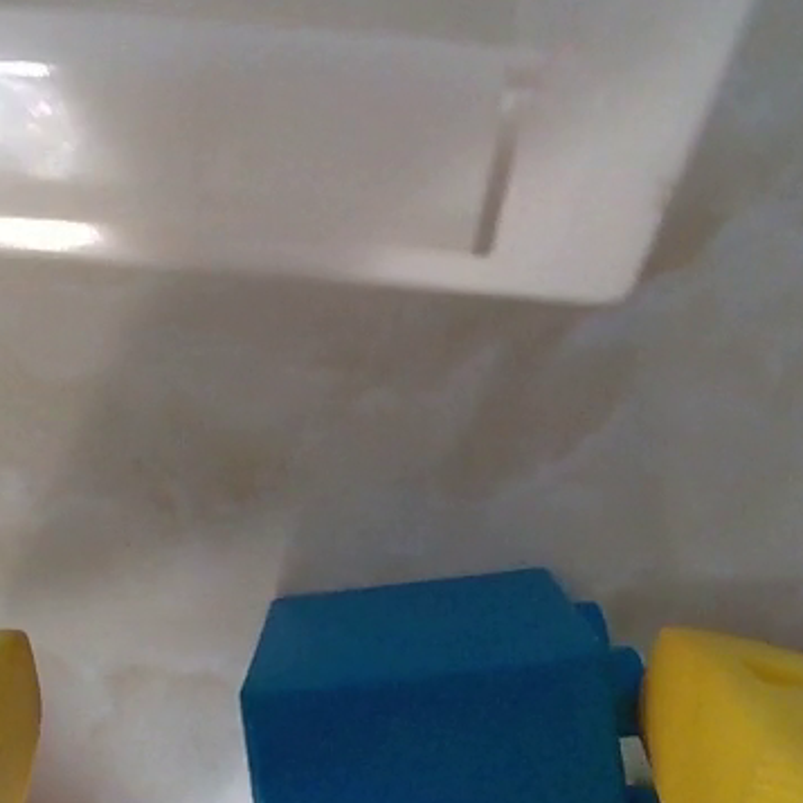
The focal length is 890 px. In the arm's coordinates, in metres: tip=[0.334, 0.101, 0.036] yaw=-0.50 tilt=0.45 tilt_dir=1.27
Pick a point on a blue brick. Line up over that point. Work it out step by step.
Blue brick: at (428, 725)
Where the gripper would land: (343, 674)
Gap right in the picture: about 0.009 m
Gap up in the picture: about -0.004 m
Picture right, in the arm's axes = (cos(yaw), sin(yaw)) = (cos(-0.50), sin(-0.50)) = (0.878, -0.479)
Picture up, in the arm's axes = (-sin(yaw), cos(yaw)) = (0.479, 0.878)
Move = gap right * picture right + gap up * picture up = 0.009 * (0.878, -0.479) + (-0.004) * (0.479, 0.878) = (0.006, -0.008) m
Goal = tip + move = (0.334, 0.101) + (0.006, -0.008) = (0.340, 0.093) m
Length of the move = sqrt(0.006^2 + (-0.008)^2) = 0.010 m
Already lined up (within 0.02 m)? 0.010 < 0.02, so yes
